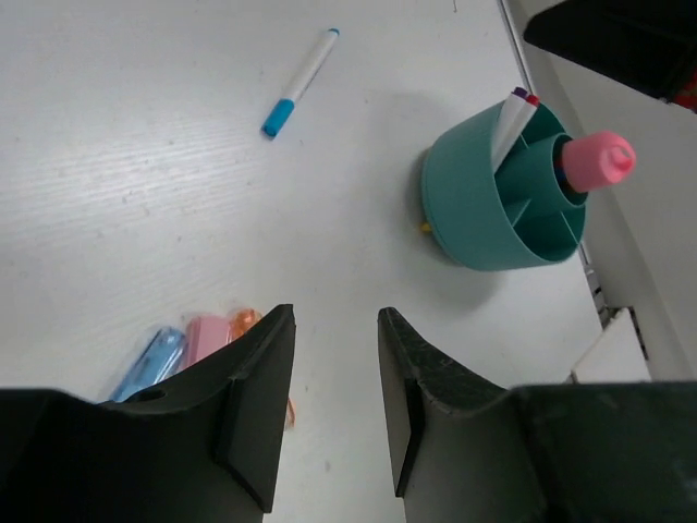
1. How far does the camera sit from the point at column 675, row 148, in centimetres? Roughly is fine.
The camera is 54 cm from the point at column 675, row 148.
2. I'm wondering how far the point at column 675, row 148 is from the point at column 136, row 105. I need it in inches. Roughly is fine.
My estimate is 24 in.
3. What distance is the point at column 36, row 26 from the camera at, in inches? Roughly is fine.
The depth is 10 in.
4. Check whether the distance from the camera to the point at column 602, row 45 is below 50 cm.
Yes
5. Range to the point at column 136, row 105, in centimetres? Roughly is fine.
The point at column 136, row 105 sits about 27 cm away.
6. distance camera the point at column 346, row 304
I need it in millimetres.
The camera is 344 mm from the point at column 346, row 304.
